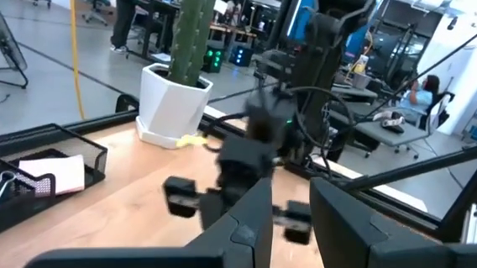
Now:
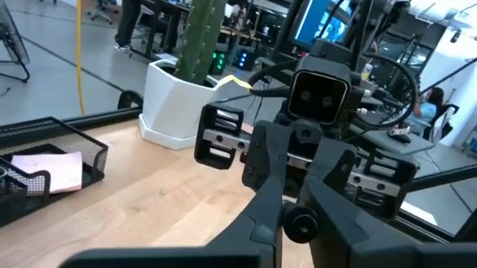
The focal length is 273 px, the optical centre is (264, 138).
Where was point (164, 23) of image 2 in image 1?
[159, 23]
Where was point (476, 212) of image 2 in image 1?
[461, 196]
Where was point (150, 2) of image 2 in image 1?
[144, 3]
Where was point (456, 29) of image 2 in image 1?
[452, 16]
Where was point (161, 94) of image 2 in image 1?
[156, 97]
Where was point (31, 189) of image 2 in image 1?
[38, 191]
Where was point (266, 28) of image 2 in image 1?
[262, 23]
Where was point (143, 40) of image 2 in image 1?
[139, 41]
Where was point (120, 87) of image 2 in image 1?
[118, 89]
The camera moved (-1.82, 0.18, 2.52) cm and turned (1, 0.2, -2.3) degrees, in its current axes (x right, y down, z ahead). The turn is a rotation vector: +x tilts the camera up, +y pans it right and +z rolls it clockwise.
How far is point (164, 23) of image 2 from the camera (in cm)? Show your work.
In image 1: (159, 23)
Lens distortion: small
With the camera's turn undone = (159, 23) rotated by (-1, -0.2, 2.3) degrees = (163, 24)
Parallax in x = 163 − 164 = -1 px, too small to triangulate
Depth by eye ≈ 425.8 cm
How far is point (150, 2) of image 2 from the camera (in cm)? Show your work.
In image 1: (144, 3)
Lens distortion: small
With the camera's turn undone = (144, 3) rotated by (-1, -0.2, 2.3) degrees = (149, 4)
Parallax in y = 4 − 2 = 2 px, too small to triangulate
Depth by eye ≈ 378.3 cm
